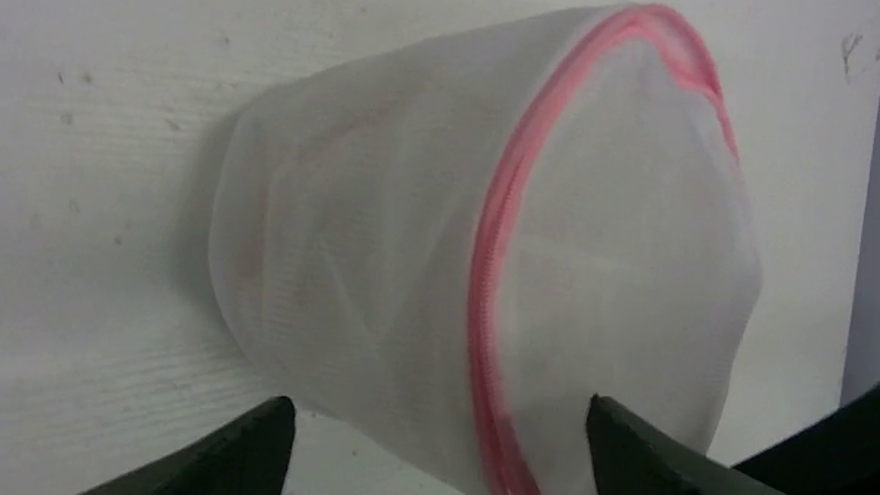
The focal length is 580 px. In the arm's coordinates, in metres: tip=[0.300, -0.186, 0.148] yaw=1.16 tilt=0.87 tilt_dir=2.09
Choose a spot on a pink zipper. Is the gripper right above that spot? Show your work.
Pink zipper: at (515, 485)
Where the gripper would land: (447, 401)
Gap right in the picture ≈ 0.011 m
Gap up in the picture ≈ -0.021 m
Picture right, in the arm's axes = (cos(yaw), sin(yaw)) = (cos(1.16), sin(1.16)) = (0.399, 0.917)
Picture up, in the arm's axes = (-sin(yaw), cos(yaw)) = (-0.917, 0.399)
Move = gap right × picture right + gap up × picture up = 0.011 × (0.399, 0.917) + (-0.021) × (-0.917, 0.399) = (0.024, 0.002) m
Target = tip + move = (0.300, -0.186) + (0.024, 0.002) = (0.324, -0.184) m
Length of the move = √(0.024² + 0.002²) = 0.024 m
Lined up (within 0.02 m)? 0.024 ≥ 0.02, so no
